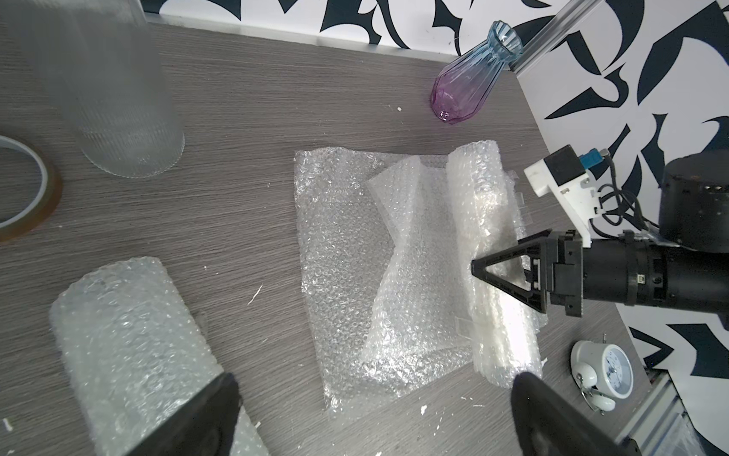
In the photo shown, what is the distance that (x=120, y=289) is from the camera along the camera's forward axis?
8.41 inches

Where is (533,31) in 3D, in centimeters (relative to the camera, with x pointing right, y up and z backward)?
(39.9, 43.4, -66.7)

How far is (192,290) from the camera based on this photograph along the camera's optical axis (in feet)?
0.952

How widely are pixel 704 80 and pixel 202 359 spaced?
2.733 ft

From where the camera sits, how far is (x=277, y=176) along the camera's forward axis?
0.364m

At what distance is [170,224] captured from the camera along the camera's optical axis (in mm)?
299

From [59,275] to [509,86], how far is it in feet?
2.686

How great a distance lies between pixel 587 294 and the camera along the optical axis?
0.864ft

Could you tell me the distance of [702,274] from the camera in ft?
0.723

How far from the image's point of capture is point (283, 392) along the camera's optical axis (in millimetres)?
297

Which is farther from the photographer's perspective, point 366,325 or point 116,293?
point 366,325

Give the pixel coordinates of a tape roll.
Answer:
[1,191]

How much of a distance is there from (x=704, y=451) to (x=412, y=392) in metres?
0.698

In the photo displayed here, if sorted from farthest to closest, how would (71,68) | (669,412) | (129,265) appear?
(669,412)
(129,265)
(71,68)

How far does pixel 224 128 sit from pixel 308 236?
6.35 inches

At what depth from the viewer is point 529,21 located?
2.101 ft

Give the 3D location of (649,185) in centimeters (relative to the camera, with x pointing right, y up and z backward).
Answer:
(58.0, 8.0, -56.7)

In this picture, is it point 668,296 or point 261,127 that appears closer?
point 668,296

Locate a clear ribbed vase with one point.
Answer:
[121,94]
